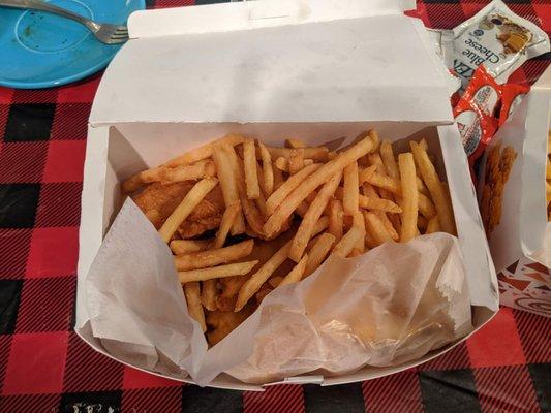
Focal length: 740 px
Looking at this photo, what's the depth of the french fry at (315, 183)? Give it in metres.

around 0.423 m

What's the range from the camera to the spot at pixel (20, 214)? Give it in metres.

around 0.503 m

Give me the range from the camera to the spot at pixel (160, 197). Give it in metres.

around 0.453 m

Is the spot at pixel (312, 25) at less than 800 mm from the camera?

yes

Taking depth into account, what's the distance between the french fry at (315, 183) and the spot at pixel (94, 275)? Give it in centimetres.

around 13.6 cm

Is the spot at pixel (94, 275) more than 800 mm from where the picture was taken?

no

